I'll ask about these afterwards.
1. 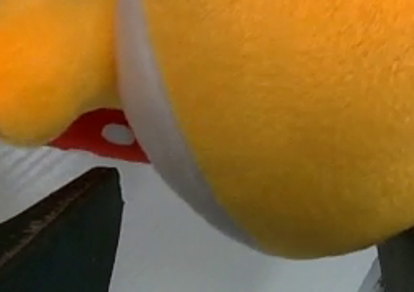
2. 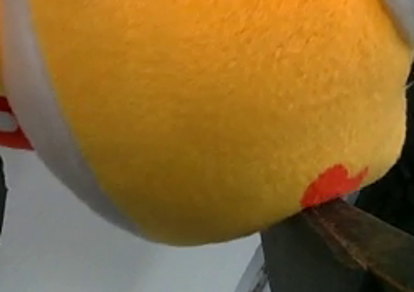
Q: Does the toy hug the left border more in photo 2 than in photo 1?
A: yes
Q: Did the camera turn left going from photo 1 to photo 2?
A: no
